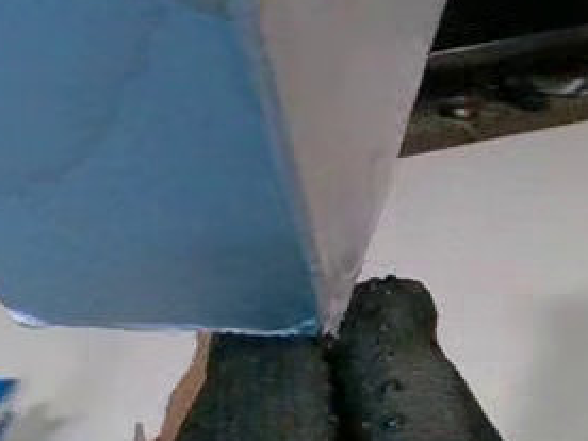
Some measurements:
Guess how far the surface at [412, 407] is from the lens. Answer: The surface at [412, 407] has a depth from the camera of 0.072 meters.
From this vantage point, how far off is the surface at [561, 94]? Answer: Seen from the camera, the surface at [561, 94] lies at a depth of 1.131 meters.
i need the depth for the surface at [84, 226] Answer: From the lens, the surface at [84, 226] is about 0.080 meters away.
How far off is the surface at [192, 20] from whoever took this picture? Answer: The surface at [192, 20] has a depth from the camera of 0.063 meters.
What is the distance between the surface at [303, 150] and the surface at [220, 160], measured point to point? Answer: The vector from the surface at [303, 150] to the surface at [220, 160] has a length of 0.007 meters.
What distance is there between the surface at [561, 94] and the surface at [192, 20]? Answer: Taking depth into account, the surface at [561, 94] and the surface at [192, 20] are 1.134 meters apart.
